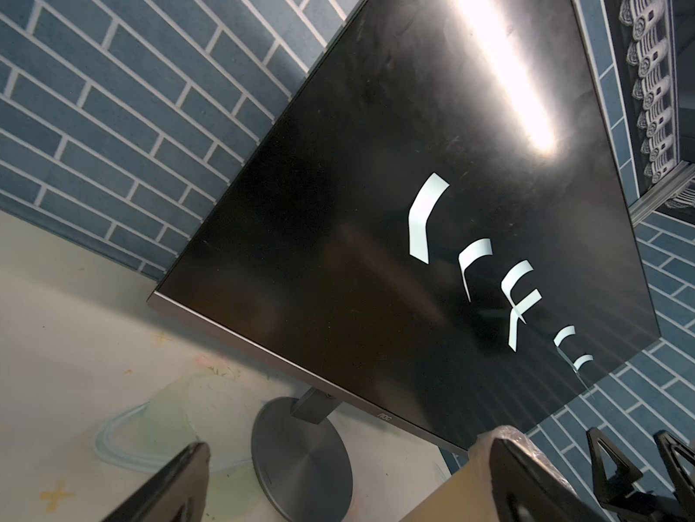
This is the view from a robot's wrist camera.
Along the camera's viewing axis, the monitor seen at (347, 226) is 0.25 metres out.
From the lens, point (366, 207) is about 0.24 metres away.
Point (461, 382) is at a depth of 0.38 metres.
